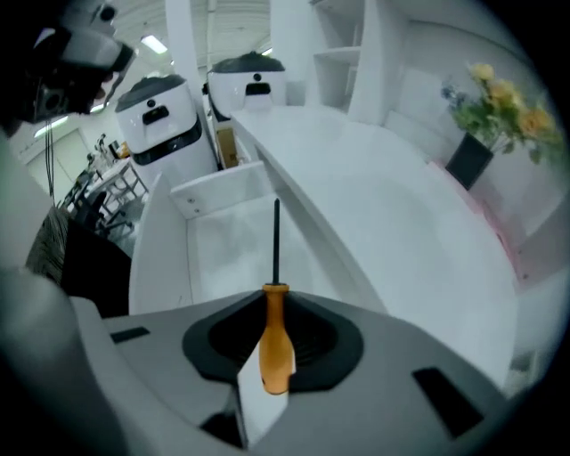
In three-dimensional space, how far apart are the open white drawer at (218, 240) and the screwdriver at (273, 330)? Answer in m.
roughly 0.197 meters
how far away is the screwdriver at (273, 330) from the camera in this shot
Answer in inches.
roughly 3.9 inches
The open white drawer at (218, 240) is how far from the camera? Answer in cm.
roughly 24.8 centimeters
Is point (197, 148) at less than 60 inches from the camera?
yep
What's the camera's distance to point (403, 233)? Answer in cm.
roughly 11.3 centimeters
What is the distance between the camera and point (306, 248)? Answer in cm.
roughly 24.7 centimeters
